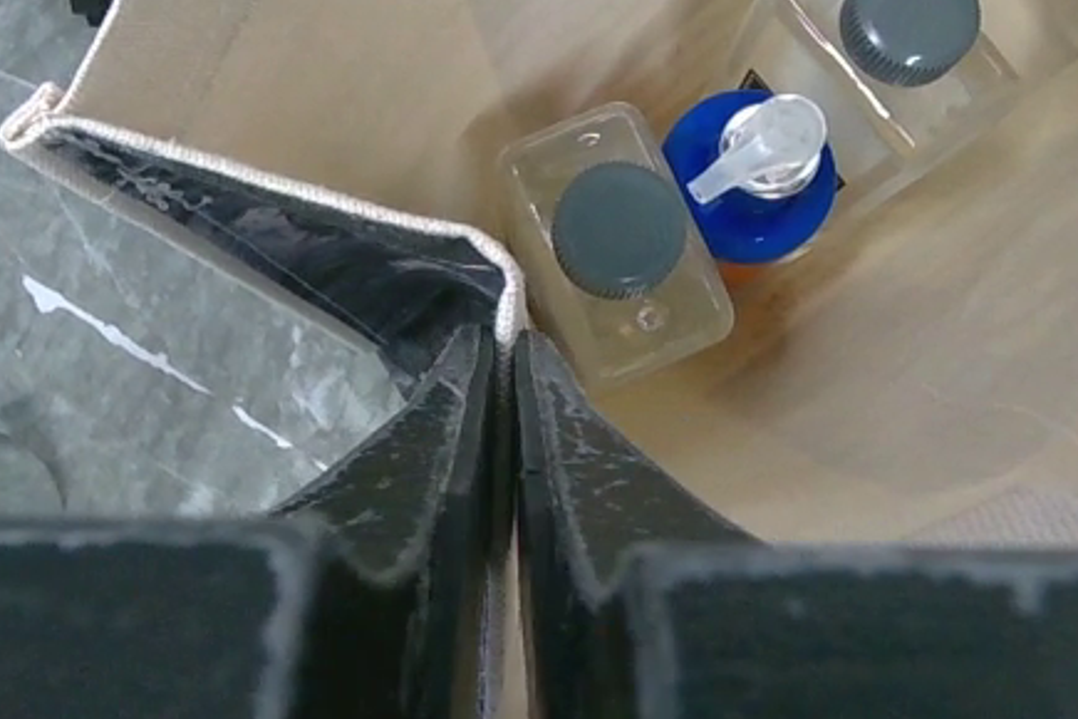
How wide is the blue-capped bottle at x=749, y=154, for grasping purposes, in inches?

1.6in.

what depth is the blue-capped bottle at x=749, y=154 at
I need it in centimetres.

25.6cm.

